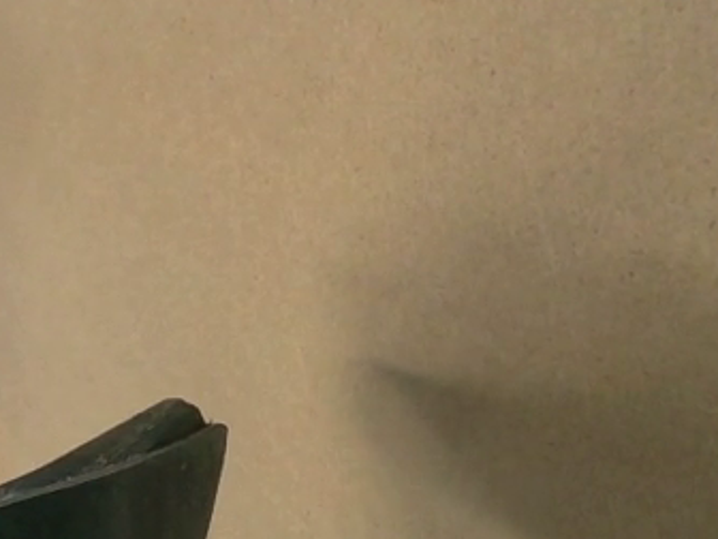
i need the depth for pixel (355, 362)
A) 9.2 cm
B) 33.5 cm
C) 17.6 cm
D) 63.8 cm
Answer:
C
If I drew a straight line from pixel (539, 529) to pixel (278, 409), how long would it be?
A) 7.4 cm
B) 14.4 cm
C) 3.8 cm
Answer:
A
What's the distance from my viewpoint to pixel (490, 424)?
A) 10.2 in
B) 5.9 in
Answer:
B
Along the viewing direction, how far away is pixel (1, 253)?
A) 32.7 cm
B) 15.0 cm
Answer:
A
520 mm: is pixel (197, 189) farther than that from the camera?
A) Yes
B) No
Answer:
B
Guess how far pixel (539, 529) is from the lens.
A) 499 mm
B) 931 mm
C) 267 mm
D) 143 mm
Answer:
D
